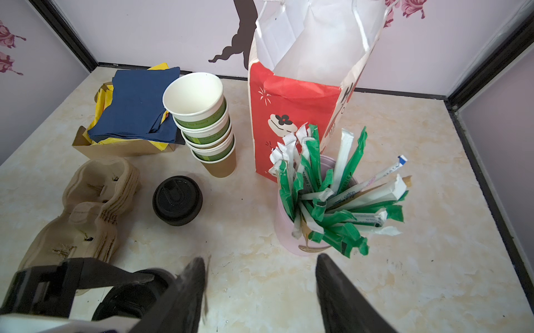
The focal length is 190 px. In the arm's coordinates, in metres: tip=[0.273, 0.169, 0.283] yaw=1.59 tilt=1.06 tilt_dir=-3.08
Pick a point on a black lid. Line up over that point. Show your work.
Black lid: at (177, 199)
Going straight down, the gripper lands at: (268, 283)
Gap right in the image ~ -0.169 m
Gap up in the image ~ 0.127 m
Image right, in the arm's axes = (cos(yaw), sin(yaw)) = (cos(1.59), sin(1.59)) = (-0.019, 1.000)
Image up, in the arm's axes = (-sin(yaw), cos(yaw)) = (-1.000, -0.019)
Move = gap right * image right + gap up * image up = -0.169 * (-0.019, 1.000) + 0.127 * (-1.000, -0.019) = (-0.124, -0.171) m
Target = tip + move = (0.273, 0.169) + (-0.124, -0.171) = (0.149, -0.002) m
Length of the move = sqrt((-0.124)**2 + (-0.171)**2) = 0.211 m
Lined up before the move (within 0.02 m)? 0.211 >= 0.02, so no
